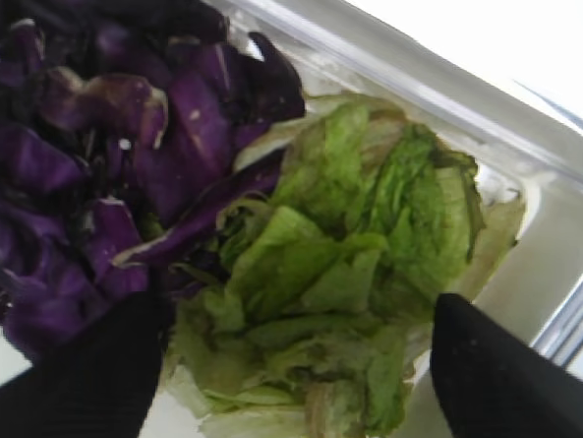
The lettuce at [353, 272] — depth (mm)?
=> 116 millimetres
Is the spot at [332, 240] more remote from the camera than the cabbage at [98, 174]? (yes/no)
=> No
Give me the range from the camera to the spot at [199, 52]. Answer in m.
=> 0.131 metres
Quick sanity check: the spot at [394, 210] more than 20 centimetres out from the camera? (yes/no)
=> No
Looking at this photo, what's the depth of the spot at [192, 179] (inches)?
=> 5.4 inches
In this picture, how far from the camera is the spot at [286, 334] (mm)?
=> 128 millimetres
